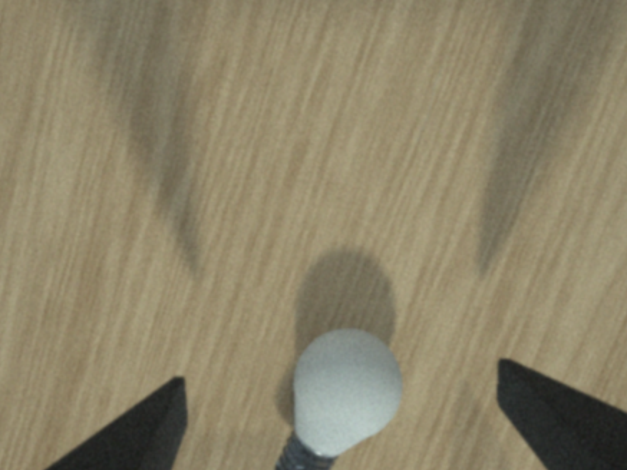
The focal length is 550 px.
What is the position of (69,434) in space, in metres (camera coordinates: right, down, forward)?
(-0.070, 0.058, 0.160)

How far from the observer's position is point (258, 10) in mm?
140

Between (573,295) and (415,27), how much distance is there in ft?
0.28

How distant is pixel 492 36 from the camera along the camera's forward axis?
0.465 feet

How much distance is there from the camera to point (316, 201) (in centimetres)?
14.9

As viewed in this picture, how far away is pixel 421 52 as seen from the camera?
142mm

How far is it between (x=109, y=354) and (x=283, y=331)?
0.162ft

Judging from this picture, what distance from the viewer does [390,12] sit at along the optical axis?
0.14 meters

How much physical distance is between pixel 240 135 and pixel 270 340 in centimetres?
5.7

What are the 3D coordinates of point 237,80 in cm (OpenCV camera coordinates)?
(-2.0, -4.0, 14.3)

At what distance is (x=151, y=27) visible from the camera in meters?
0.14

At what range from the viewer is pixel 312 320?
6.08 inches

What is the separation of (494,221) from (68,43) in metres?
0.12

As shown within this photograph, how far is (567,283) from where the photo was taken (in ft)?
0.50
